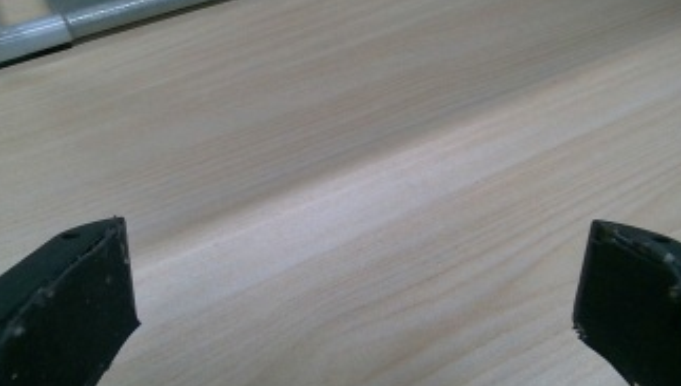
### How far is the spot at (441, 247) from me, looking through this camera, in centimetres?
15.1

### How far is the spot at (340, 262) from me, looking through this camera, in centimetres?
14.4

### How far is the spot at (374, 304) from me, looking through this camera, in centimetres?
13.7

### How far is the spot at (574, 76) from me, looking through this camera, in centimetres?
20.4

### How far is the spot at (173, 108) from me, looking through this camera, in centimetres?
17.2

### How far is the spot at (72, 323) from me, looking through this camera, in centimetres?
6.7

